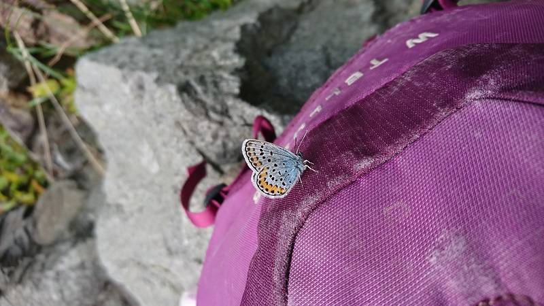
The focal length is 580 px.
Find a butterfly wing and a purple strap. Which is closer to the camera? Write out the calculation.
Butterfly wing: pixel (264, 154), depth ≈ 14.4 cm
Purple strap: pixel (223, 192), depth ≈ 20.0 cm
Compare the depths: 14.4 < 20.0
Closer to the camera: butterfly wing
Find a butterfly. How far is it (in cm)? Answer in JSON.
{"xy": [273, 167], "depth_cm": 14.2}
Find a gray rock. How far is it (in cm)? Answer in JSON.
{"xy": [56, 211], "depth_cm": 30.8}
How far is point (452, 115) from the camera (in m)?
0.132
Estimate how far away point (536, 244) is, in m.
0.117
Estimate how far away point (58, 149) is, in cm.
33.2
